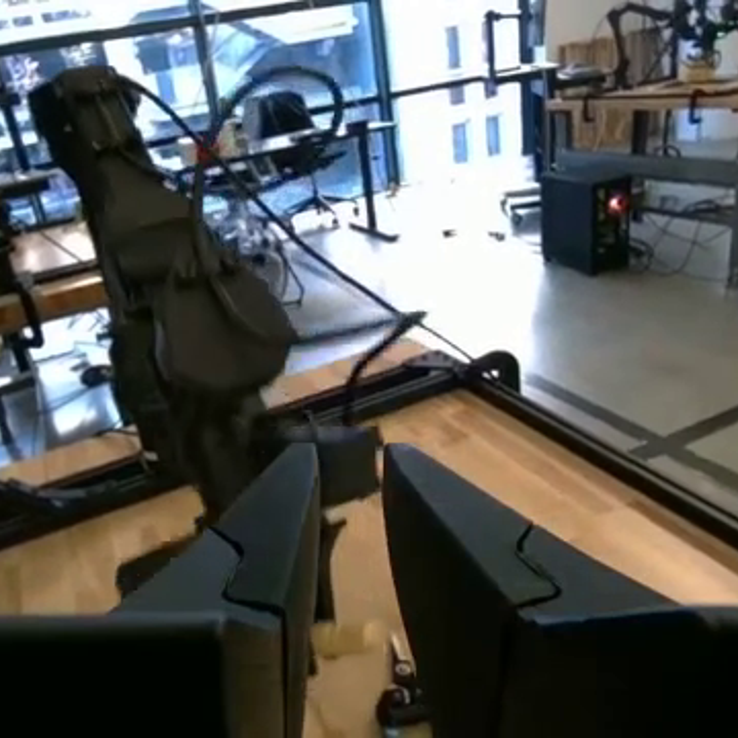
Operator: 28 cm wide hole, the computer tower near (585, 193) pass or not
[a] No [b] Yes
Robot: [a]
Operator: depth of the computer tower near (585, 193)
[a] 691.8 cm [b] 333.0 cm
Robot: [b]
